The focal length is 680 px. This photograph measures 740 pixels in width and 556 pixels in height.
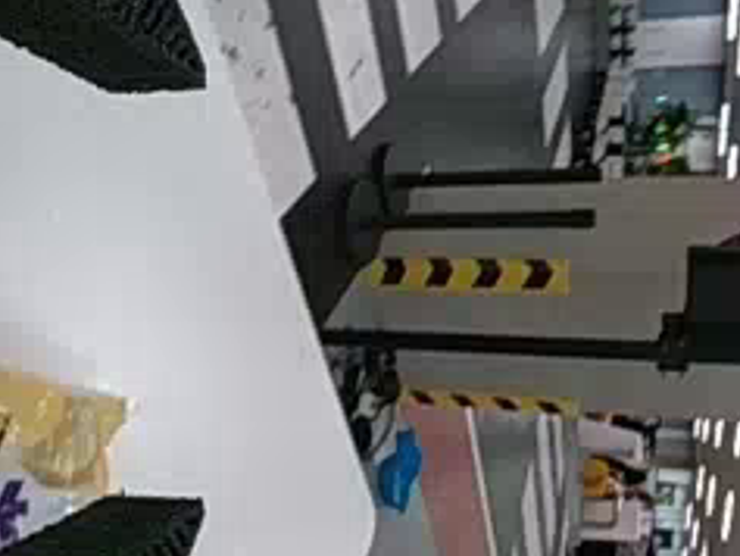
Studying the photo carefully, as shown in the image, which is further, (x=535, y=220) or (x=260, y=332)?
(x=535, y=220)

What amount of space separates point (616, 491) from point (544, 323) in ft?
27.362

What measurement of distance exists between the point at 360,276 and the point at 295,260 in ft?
1.614

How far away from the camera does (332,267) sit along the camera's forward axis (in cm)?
243.4

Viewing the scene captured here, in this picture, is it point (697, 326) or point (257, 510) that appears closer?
point (257, 510)

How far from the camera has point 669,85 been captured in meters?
12.874

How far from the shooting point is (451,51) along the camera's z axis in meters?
3.668

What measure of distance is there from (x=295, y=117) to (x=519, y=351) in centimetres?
104.5

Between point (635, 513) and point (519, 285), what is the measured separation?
862.5 centimetres

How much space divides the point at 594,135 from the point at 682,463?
883.6 cm

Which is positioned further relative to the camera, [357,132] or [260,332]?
[357,132]

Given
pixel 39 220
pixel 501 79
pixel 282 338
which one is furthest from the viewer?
pixel 501 79

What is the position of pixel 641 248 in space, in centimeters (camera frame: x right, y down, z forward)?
(100.9, -11.1, 241.0)

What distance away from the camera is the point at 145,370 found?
48.9cm

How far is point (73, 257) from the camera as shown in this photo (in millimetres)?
431

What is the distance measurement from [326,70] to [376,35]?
0.495 m

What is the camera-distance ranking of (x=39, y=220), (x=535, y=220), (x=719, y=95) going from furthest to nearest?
(x=719, y=95) > (x=535, y=220) > (x=39, y=220)

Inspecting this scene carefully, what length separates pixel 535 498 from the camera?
21.919 feet

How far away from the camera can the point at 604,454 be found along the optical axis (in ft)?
29.569

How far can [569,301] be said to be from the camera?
243.8 cm

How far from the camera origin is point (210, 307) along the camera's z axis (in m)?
0.554

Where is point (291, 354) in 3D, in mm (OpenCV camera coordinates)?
(-73, 74, 669)

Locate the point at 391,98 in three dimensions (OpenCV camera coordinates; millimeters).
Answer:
(102, -761, 2901)
